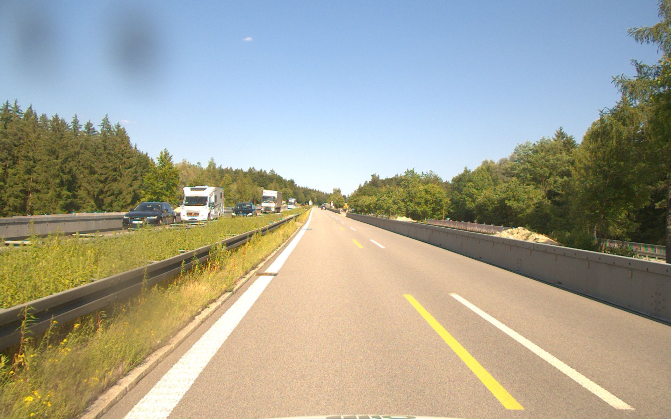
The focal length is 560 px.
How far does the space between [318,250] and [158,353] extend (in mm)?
14564

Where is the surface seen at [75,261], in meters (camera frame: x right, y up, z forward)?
(-2.72, -0.54, 5.78)

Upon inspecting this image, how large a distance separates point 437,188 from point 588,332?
61.8 metres

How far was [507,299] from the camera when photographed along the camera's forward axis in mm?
9672

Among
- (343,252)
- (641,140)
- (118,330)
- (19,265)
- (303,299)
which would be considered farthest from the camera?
(641,140)

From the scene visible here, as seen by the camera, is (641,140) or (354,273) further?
(641,140)

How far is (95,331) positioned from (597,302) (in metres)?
7.63

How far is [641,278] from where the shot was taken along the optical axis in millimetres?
8799

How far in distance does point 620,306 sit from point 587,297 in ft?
3.29

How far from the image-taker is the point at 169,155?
73.2m

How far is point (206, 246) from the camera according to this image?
37.2ft

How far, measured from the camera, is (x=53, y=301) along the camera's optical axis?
471 centimetres

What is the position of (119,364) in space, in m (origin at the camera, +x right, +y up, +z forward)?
(-1.94, -1.32, 4.94)

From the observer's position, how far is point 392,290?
10808mm

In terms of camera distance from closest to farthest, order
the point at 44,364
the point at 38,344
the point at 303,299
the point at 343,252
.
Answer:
1. the point at 44,364
2. the point at 38,344
3. the point at 303,299
4. the point at 343,252

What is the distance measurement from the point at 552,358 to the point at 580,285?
5.65 metres

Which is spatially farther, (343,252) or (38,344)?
(343,252)

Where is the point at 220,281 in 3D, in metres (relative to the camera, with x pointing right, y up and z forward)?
(-2.19, -1.30, 10.25)

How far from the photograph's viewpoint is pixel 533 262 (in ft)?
43.8

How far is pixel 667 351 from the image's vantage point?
6185 millimetres

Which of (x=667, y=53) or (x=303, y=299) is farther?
(x=667, y=53)

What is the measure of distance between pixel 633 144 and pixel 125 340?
74.1 ft

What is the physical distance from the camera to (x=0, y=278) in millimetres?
5111
